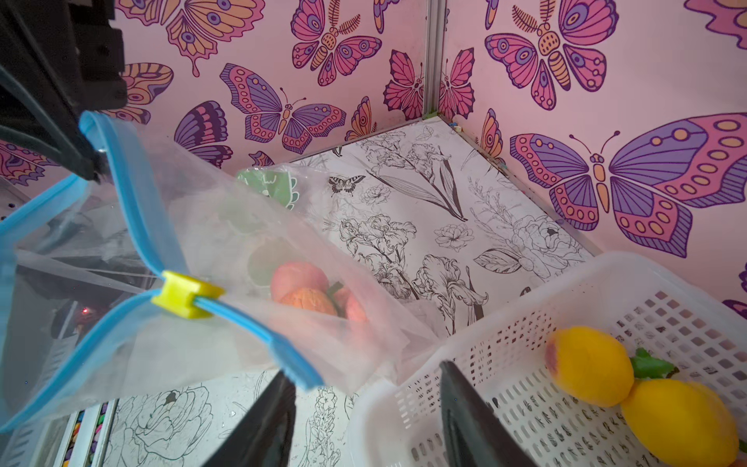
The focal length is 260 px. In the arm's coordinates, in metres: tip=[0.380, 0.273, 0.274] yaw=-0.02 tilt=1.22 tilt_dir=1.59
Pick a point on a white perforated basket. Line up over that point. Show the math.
White perforated basket: pixel (607, 274)
Where the gripper would land: (392, 452)
Offset right in the image ≈ 0.243 m
Offset up in the image ≈ 0.137 m
Image right, in the arm's axes = (cos(yaw), sin(yaw)) = (cos(-0.02), sin(-0.02)) = (1.000, -0.020)
Image up, in the arm's axes = (-sin(yaw), cos(yaw)) = (0.020, 1.000)
Move = offset right × image right + offset up × image up = 0.243 × (1.000, -0.020) + 0.137 × (0.020, 1.000) = (0.246, 0.132) m
New position = tip + move = (0.380, 0.273) + (0.246, 0.132) = (0.626, 0.405) m
Distance to move = √(0.246² + 0.132²) = 0.279 m
Lined up before moving (within 0.02 m)? 0.279 ≥ 0.02, so no
